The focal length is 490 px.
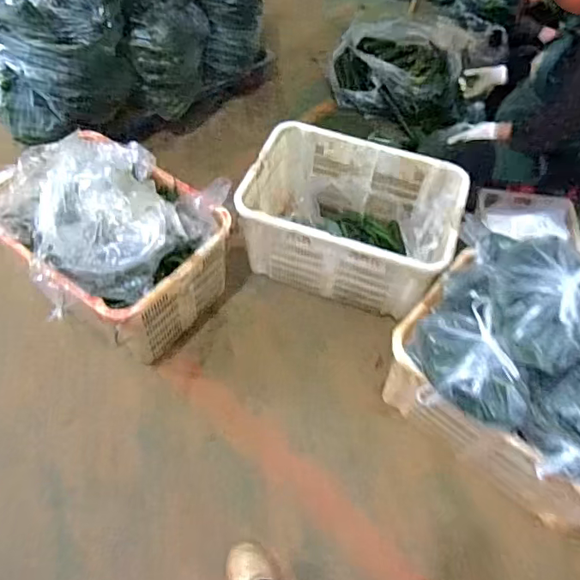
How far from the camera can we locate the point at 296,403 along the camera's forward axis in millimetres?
1498

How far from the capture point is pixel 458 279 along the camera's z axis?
4.040 feet

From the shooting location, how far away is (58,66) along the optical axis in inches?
62.47

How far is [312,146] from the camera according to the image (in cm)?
168.0

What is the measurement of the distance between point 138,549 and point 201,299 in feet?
2.304

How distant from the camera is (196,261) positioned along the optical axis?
1.331 meters

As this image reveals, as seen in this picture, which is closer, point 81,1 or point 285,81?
point 81,1

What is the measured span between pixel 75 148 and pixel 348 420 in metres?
1.134

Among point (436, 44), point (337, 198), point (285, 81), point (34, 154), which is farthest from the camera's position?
point (285, 81)

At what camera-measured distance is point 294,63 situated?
2.381 m

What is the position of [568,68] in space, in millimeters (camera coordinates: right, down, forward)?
(784, -625, 1390)

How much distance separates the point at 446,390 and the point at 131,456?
0.889 meters

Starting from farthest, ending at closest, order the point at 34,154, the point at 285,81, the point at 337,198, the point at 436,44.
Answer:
the point at 285,81 > the point at 436,44 > the point at 337,198 > the point at 34,154

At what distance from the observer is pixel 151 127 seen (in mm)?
1956

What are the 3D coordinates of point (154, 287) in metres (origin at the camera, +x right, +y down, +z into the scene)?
(-0.351, -0.006, 1.283)

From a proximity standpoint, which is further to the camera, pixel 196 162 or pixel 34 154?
pixel 196 162

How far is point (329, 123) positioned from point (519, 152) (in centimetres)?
84.9

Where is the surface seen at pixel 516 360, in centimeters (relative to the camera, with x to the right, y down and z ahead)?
(47.3, 14.7, 102.8)

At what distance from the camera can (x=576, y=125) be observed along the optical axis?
4.665ft

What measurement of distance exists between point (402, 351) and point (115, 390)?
34.32 inches

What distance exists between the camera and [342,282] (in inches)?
61.80

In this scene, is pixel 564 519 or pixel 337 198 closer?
pixel 564 519

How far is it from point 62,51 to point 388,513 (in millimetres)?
1704
